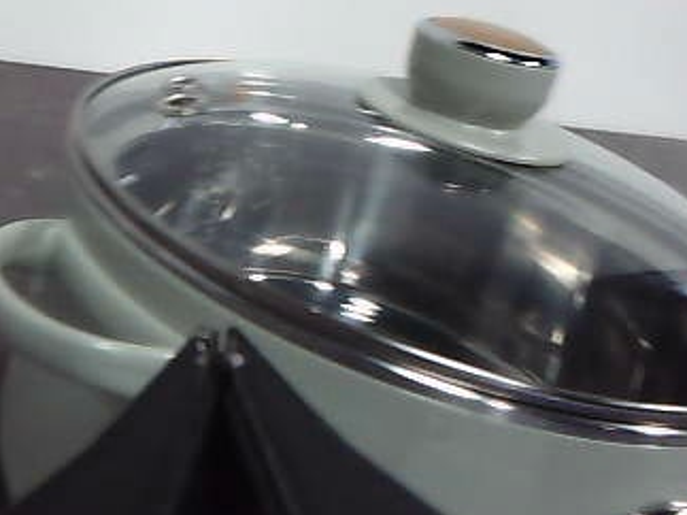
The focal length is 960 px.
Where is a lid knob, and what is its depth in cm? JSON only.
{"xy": [479, 73], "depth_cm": 28.9}
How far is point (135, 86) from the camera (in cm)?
35.3
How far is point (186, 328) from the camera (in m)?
0.237
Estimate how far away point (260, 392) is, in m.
0.110
